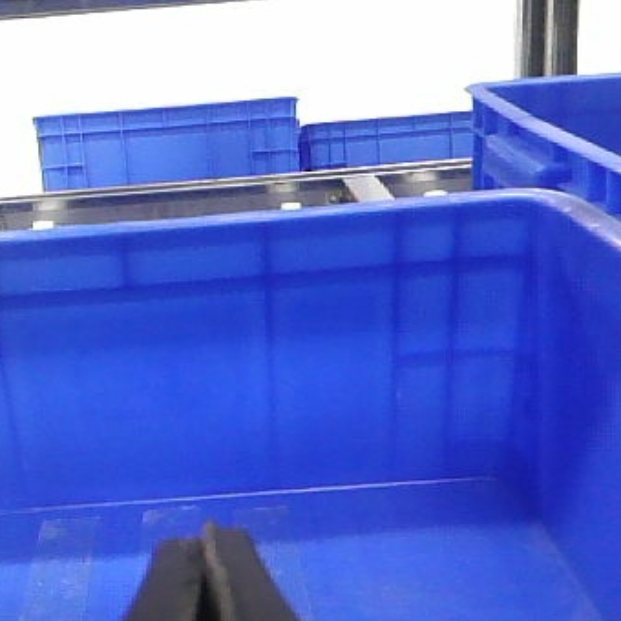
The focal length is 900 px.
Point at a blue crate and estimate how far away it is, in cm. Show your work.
Pixel: (238, 139)
Edges: (41, 154), (296, 134)
Size in pixels = √((296 − 41)² + (154 − 134)²) = 256 px
Actual size ≈ 42.0 cm
Depth = focal length × actual size ÷ size in pixels = 900 × 42.0 ÷ 256 = 147.7 cm
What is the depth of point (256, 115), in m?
1.48
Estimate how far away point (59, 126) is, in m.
1.47
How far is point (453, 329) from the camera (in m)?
0.46
